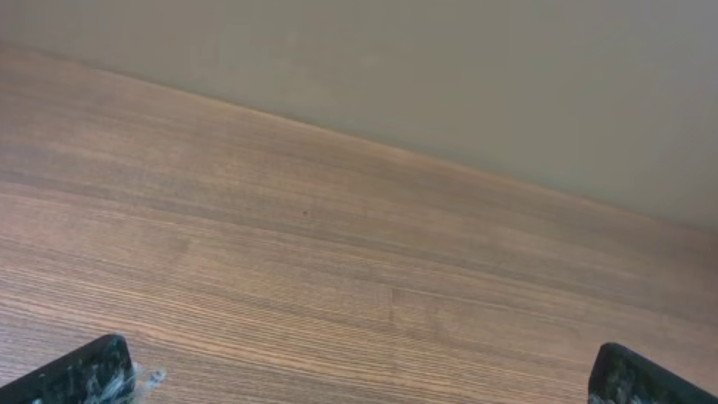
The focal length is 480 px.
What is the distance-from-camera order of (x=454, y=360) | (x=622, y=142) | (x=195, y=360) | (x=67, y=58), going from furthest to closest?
(x=622, y=142) > (x=67, y=58) > (x=454, y=360) > (x=195, y=360)

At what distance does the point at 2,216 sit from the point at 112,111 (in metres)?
0.20

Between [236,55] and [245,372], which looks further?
[236,55]

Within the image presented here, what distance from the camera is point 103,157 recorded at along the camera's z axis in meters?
0.43

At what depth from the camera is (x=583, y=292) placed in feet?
1.52

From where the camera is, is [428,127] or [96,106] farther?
[428,127]

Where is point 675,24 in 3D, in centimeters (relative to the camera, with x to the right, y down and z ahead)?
(37.1, -20.8, 54.3)

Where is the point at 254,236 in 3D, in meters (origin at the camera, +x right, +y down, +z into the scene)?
(-0.086, 0.028, 0.396)

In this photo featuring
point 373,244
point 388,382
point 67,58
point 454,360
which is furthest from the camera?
point 67,58

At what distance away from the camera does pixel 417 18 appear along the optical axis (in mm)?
550

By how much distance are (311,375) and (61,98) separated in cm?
40.3

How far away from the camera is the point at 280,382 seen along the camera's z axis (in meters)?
0.29

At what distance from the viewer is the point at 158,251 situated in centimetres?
35.1

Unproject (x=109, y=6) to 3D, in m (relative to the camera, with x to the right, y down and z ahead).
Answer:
(-0.288, -0.226, 0.552)

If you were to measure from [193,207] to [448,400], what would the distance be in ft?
0.83

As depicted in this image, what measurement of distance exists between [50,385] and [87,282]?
0.891 feet

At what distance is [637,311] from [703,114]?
1.033 ft

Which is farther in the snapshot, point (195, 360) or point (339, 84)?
point (339, 84)

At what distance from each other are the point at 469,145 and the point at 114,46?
461 mm

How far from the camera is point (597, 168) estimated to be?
0.65 m

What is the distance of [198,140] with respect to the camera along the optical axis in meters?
0.50

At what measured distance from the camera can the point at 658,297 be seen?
49.5 cm

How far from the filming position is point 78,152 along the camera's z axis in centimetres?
42.4
